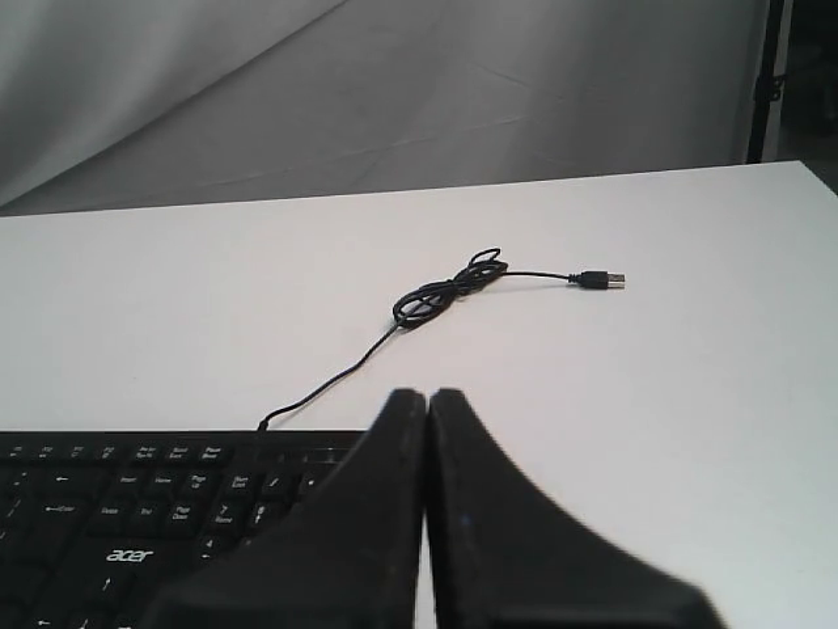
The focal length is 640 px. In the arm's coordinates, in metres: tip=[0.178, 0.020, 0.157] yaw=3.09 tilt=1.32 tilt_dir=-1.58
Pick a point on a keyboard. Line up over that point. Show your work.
Keyboard: at (111, 514)
Spot straight below the gripper: below the picture
Gap right in the picture ≈ -0.174 m
Gap up in the picture ≈ 0.124 m
Picture right, in the arm's axes = (cos(yaw), sin(yaw)) = (cos(3.09), sin(3.09)) = (-0.999, 0.052)
Picture up, in the arm's axes = (-sin(yaw), cos(yaw)) = (-0.052, -0.999)
Move = gap right * picture right + gap up * picture up = -0.174 * (-0.999, 0.052) + 0.124 * (-0.052, -0.999) = (0.167, -0.133) m
Goal = tip + move = (0.178, 0.020) + (0.167, -0.133) = (0.345, -0.113) m
Distance to move = sqrt(0.167^2 + (-0.133)^2) = 0.213 m
Already lined up (within 0.02 m)? 0.213 >= 0.02, so no
